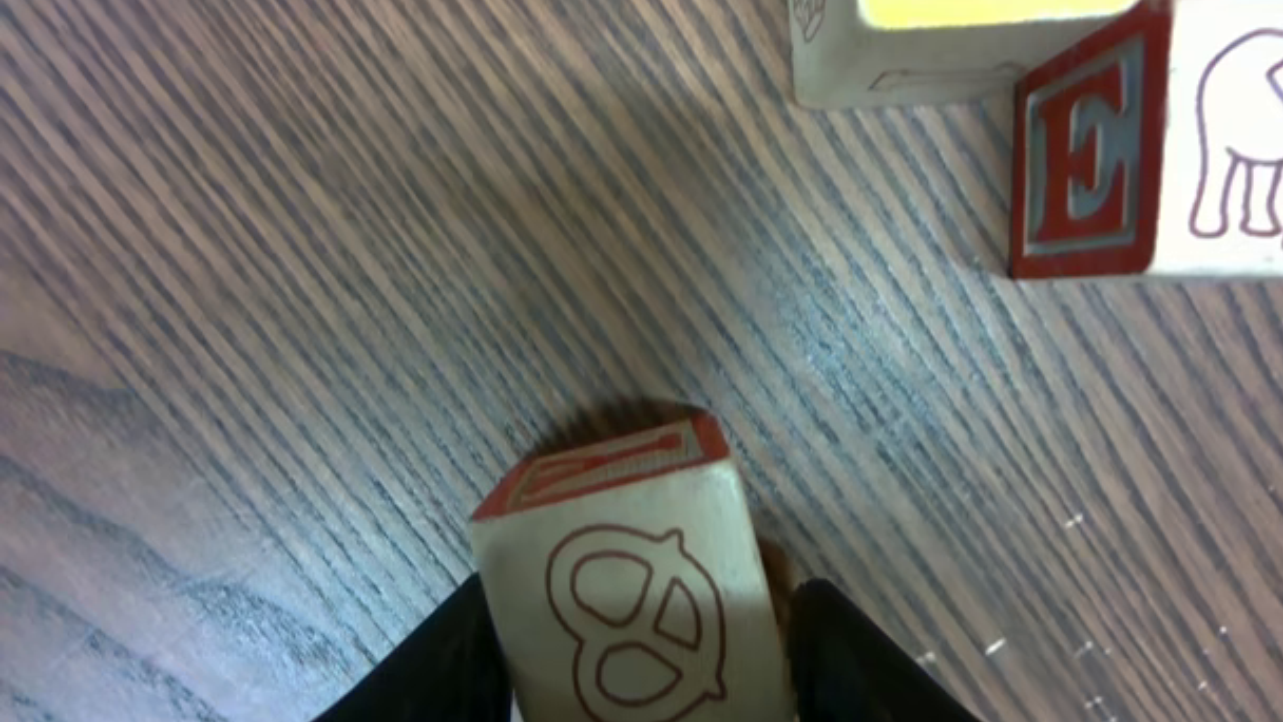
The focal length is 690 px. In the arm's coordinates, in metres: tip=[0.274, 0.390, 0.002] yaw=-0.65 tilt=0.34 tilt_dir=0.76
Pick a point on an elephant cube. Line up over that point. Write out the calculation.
Elephant cube: at (1184, 131)
Going straight down, the gripper lands at: (667, 612)
Error right in the picture ≈ 0.051 m
Error up in the picture ≈ 0.060 m
Picture right, in the arm's axes = (cos(yaw), sin(yaw)) = (cos(-0.65), sin(-0.65)) = (0.796, -0.605)
Picture up, in the arm's axes = (-sin(yaw), cos(yaw)) = (0.605, 0.796)
Move = error right · picture right + error up · picture up = 0.051 · (0.796, -0.605) + 0.060 · (0.605, 0.796) = (0.077, 0.017) m
Target = tip + move = (0.274, 0.390) + (0.077, 0.017) = (0.351, 0.407) m
Length of the move = √(0.077² + 0.017²) = 0.079 m
Already lined up (within 0.02 m)? 0.079 ≥ 0.02, so no
